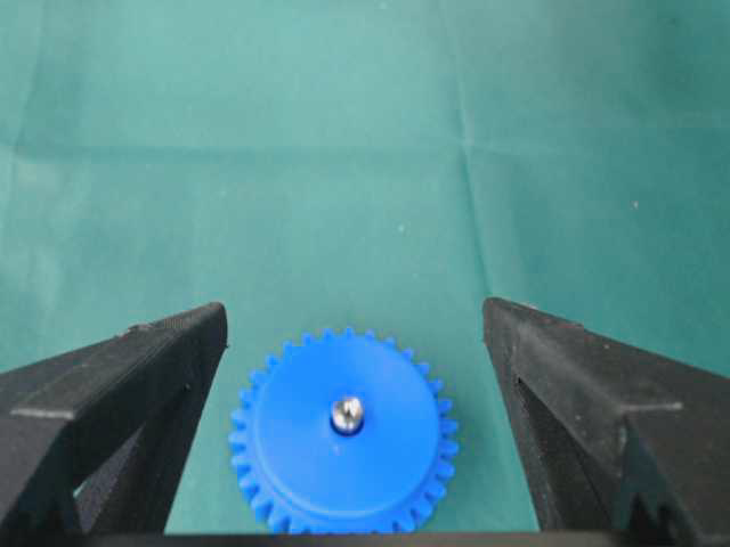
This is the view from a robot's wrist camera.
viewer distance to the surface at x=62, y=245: 35.8 centimeters
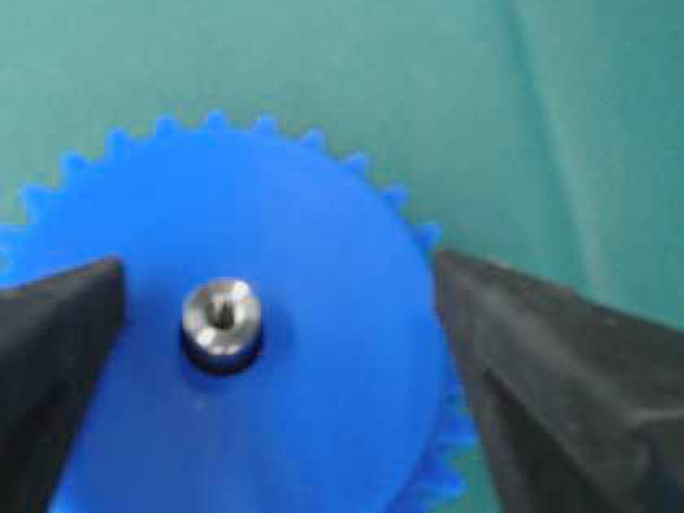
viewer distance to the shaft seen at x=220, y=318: 16.5 centimeters
